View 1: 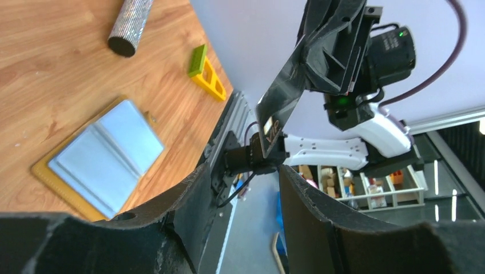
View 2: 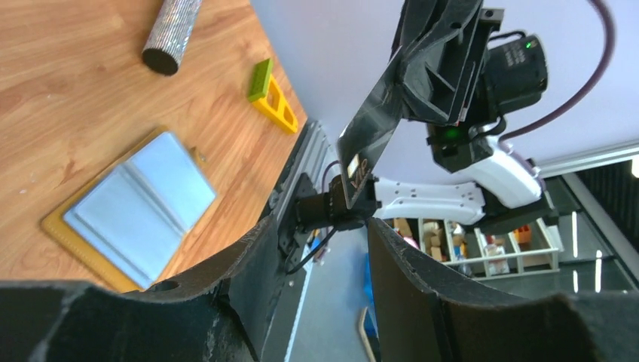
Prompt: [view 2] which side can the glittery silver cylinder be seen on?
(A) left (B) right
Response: (A) left

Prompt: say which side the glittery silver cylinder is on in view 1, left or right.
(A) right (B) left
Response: (B) left

